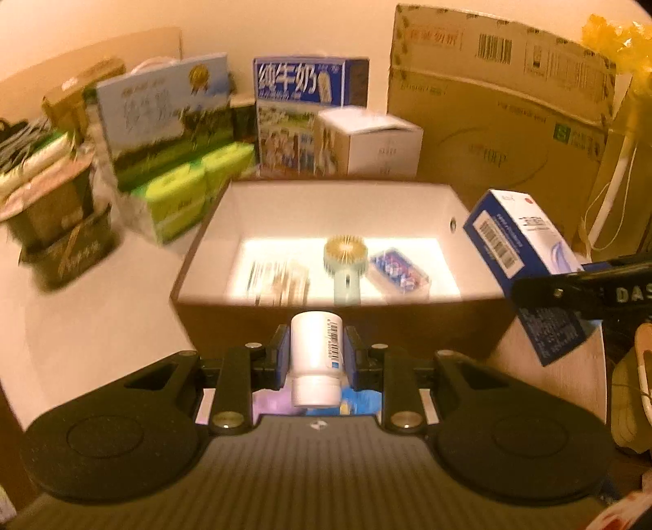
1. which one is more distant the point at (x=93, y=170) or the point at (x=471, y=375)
point at (x=93, y=170)
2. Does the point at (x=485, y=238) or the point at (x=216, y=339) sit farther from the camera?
point at (x=216, y=339)
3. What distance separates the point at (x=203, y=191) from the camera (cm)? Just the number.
51.8
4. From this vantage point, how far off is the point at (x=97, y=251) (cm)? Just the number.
44.2
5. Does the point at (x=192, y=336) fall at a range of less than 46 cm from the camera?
Yes.
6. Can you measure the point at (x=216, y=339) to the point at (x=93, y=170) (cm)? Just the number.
39.2
